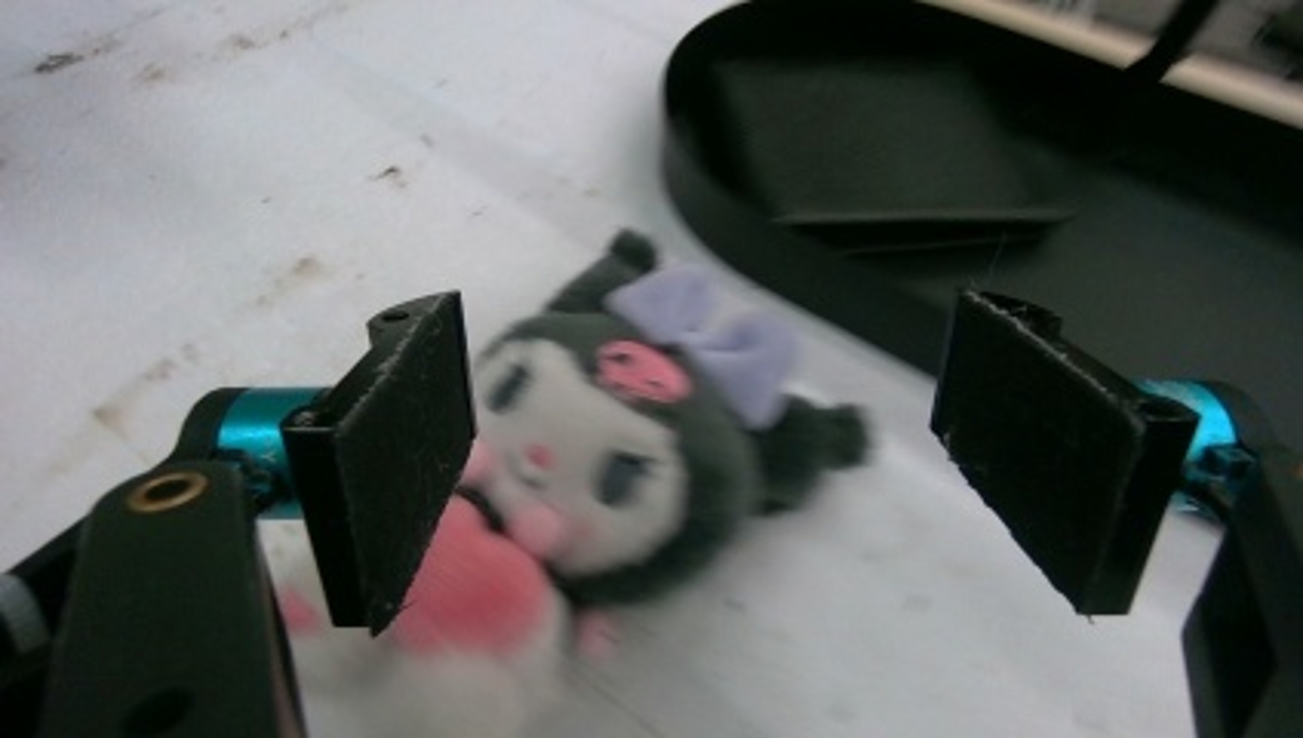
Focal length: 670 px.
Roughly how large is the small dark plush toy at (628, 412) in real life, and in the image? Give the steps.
True size: about 6.2 cm
Edges: (543, 311), (732, 534)
Size in pixels = sqrt((732 - 543)^2 + (534 - 311)^2) = 292 px
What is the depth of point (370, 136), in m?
0.26
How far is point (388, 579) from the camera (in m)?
0.08
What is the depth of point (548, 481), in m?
0.12
